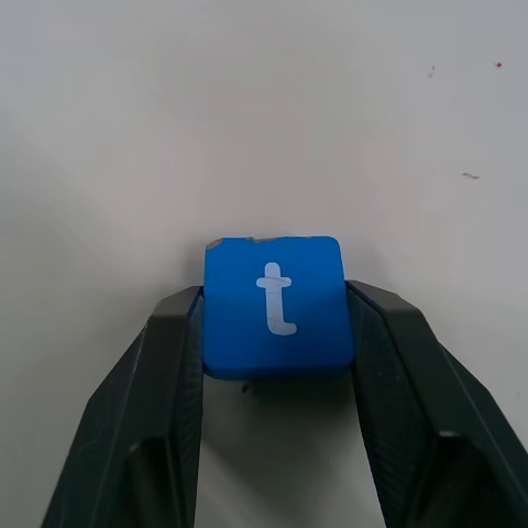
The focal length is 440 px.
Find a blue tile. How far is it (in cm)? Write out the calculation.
Location: (276, 310)
Opposite edges: (276, 239), (279, 376)
Size in the image = √((279 - 276)² + (376 - 239)²) = 137 px
Actual size ≈ 3.1 cm
Distance = focal length × actual size / size in the image = 440 × 3.1 / 137 = 10.0 cm
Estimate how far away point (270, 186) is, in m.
0.125
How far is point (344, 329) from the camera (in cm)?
9.1
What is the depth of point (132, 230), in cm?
11.7
